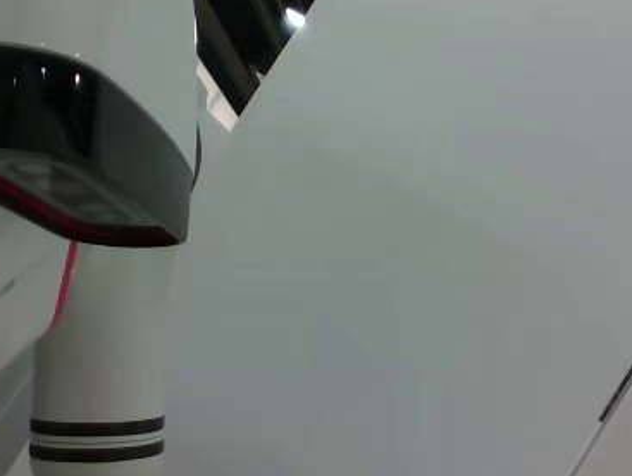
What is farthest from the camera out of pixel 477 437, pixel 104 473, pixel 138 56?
pixel 477 437

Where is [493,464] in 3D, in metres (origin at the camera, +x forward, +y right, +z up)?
(0.831, 0.140, -0.179)

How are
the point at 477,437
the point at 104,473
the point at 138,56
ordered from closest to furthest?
the point at 138,56, the point at 104,473, the point at 477,437

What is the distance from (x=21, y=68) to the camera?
9.91 inches

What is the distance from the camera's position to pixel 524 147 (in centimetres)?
87.3

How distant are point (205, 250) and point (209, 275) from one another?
22mm

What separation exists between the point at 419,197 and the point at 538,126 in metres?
0.11

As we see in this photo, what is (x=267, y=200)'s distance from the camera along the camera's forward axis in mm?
906

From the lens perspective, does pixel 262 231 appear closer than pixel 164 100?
No

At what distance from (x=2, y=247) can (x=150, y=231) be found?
0.06 meters

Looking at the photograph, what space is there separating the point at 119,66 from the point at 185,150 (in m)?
0.07

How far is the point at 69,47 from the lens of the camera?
0.26 metres

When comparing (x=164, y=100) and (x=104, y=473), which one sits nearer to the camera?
(x=164, y=100)

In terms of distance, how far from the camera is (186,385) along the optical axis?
888 millimetres

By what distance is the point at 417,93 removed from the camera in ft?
2.95

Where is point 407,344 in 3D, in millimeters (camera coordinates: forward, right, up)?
(860, 75, -87)

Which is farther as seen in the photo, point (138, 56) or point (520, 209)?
point (520, 209)

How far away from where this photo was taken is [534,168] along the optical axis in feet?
2.85

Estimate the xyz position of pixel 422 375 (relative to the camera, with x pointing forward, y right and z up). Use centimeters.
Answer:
(85.3, 8.7, -11.2)

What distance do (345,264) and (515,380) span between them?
16.8cm

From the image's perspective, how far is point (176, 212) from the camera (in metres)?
0.35

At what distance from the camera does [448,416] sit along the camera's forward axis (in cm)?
84.3

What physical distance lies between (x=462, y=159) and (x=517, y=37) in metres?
0.12
